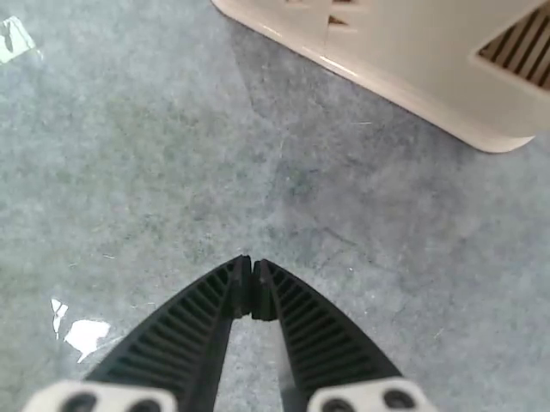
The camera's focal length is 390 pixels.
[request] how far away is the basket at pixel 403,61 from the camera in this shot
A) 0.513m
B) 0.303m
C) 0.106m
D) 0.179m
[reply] C
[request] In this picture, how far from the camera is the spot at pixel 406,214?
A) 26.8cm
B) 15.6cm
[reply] B
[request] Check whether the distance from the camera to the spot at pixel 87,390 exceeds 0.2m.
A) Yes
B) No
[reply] B
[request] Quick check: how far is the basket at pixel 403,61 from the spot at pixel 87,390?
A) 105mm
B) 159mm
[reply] A
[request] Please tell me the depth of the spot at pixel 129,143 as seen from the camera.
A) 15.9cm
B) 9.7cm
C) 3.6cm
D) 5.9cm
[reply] A
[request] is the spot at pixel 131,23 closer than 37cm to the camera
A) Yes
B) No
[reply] A
